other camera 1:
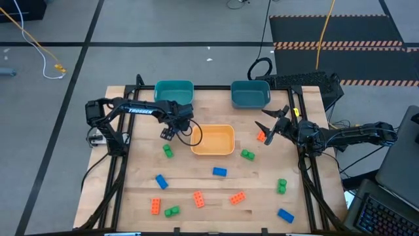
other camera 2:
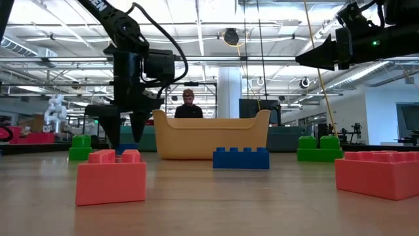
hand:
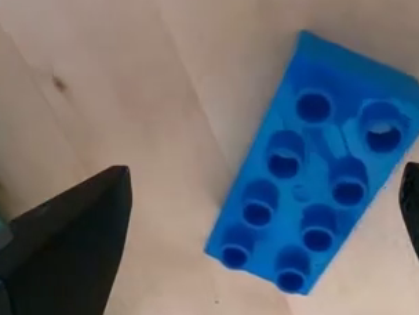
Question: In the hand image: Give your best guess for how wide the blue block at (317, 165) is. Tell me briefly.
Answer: Around 3.4 cm, I'd say.

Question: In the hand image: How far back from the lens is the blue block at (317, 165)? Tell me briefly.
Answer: 11.7 cm from the camera.

